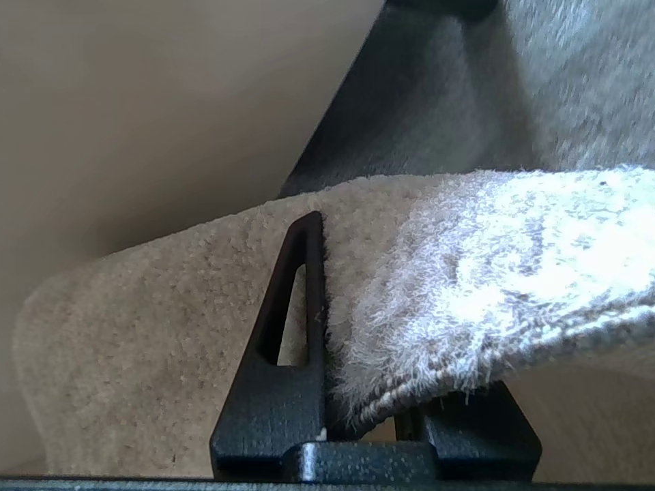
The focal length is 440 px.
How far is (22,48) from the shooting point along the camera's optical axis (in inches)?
5.34

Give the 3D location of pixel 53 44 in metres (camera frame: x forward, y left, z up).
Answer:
(0.140, 0.090, 0.066)

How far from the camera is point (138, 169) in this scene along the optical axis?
199 mm

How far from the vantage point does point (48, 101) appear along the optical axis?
0.500ft

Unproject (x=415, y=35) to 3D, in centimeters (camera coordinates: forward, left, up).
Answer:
(35.6, -7.1, 17.1)

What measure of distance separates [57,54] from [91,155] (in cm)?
4.6

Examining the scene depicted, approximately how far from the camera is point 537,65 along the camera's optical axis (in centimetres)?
30.0

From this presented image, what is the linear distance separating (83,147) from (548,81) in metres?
0.287

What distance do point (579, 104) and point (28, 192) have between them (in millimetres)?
320

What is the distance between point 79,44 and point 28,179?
0.204ft

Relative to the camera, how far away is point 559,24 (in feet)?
0.930

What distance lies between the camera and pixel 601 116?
28.5cm

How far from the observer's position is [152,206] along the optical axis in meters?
0.223

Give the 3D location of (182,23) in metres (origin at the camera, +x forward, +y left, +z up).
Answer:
(0.157, 0.053, 0.081)

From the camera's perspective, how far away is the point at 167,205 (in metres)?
0.229

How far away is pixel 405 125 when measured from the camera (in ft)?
1.268
